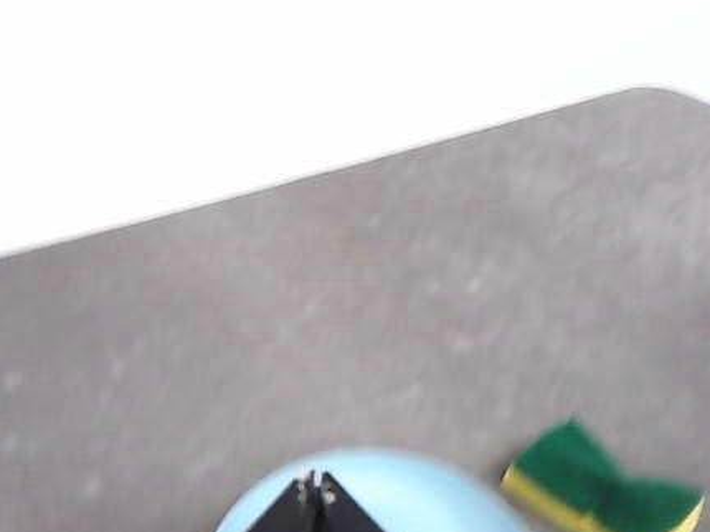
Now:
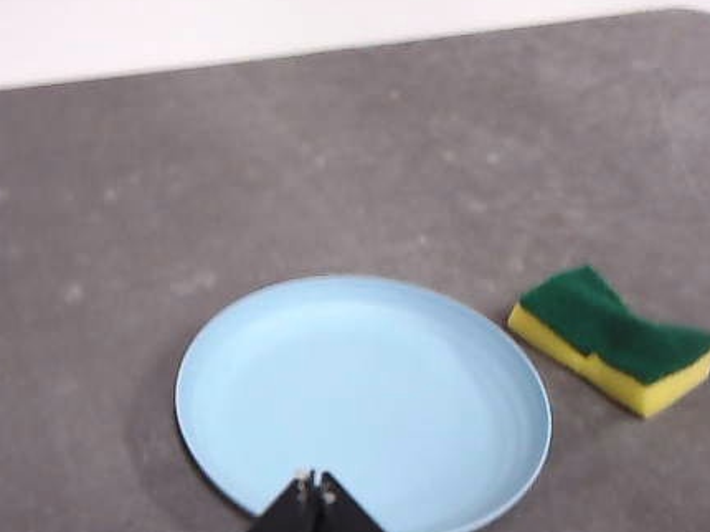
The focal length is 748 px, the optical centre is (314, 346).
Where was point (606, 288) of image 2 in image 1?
[592, 442]
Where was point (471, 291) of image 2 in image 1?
[465, 444]
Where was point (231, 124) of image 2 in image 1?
[224, 273]
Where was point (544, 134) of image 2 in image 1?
[520, 252]
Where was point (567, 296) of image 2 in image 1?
[557, 457]
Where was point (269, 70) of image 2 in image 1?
[255, 205]
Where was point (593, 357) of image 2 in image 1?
[586, 519]
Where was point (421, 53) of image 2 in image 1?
[397, 169]
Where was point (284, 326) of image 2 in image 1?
hidden
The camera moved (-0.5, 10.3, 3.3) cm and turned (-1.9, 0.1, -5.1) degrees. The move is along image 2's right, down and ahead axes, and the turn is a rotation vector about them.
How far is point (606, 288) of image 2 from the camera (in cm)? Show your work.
Match in image 1: (592, 442)
Lens distortion: small
With the camera's turn undone = (592, 442) rotated by (1.9, -0.1, 5.1) degrees = (581, 441)
Shift in y = 441 − 288 = 153 px
Pixels from centre = 441 − 346 = 95 px
Depth = (focal length × move down − pixels from centre × move ahead) / shift = (748 × 10.3 − 95 × 3.3) / 153 = (7704.4 − 313.5) / 153 = 7390.9 / 153 = 48.3 cm
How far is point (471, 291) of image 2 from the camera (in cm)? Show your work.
Match in image 1: (465, 444)
Lens distortion: small
With the camera's turn undone = (465, 444) rotated by (1.9, -0.1, 5.1) degrees = (455, 432)
Shift in y = 432 − 291 = 141 px
Pixels from centre = 432 − 346 = 86 px
Depth = (focal length × move down − pixels from centre × move ahead) / shift = (748 × 10.3 − 86 × 3.3) / 141 = (7704.4 − 283.8) / 141 = 7420.6 / 141 = 52.6 cm
